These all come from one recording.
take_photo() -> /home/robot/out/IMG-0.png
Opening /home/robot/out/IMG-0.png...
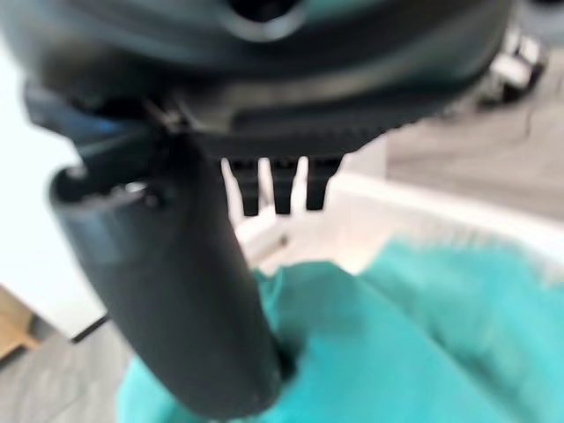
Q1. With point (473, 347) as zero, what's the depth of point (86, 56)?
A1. approx. -0.086 metres

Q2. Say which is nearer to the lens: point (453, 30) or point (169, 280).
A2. point (453, 30)

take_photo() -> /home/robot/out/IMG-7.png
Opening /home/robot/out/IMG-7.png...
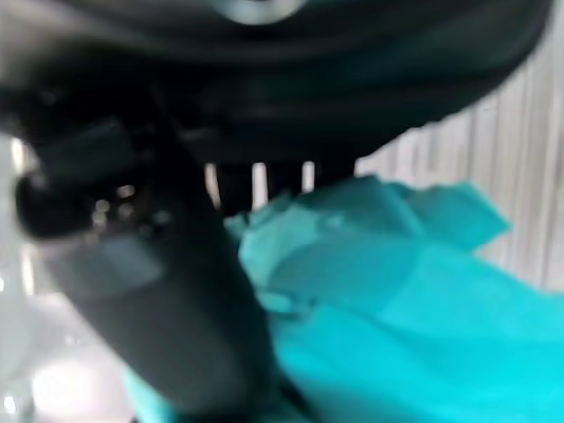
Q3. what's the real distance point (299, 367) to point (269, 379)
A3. approx. 0.012 metres

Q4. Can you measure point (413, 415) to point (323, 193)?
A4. approx. 0.074 metres

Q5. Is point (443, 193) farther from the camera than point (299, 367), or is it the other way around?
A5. point (443, 193)

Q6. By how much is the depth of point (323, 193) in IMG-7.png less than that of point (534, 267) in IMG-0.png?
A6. 0.040 metres

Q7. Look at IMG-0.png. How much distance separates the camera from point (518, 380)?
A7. approx. 0.117 metres

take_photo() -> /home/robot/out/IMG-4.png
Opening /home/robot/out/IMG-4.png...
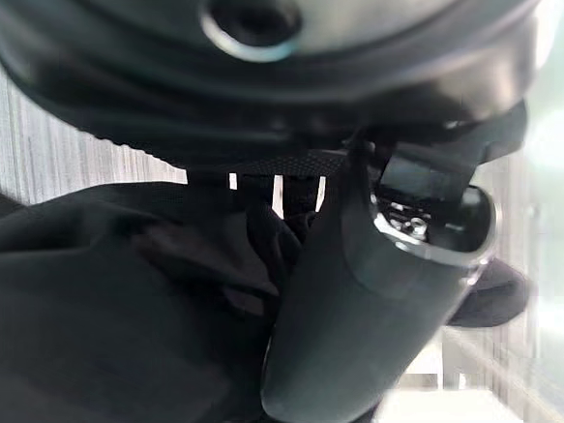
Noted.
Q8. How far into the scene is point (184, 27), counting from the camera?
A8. approx. 0.042 metres

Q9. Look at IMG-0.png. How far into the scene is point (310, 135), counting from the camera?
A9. approx. 0.067 metres

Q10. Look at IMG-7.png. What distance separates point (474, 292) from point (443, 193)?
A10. approx. 0.050 metres

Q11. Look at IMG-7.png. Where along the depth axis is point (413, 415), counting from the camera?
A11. approx. 0.082 metres

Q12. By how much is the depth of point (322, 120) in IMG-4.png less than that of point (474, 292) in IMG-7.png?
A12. 0.039 metres

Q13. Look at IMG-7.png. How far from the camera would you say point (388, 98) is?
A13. approx. 0.061 metres

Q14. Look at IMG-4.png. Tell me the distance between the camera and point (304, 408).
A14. approx. 0.078 metres

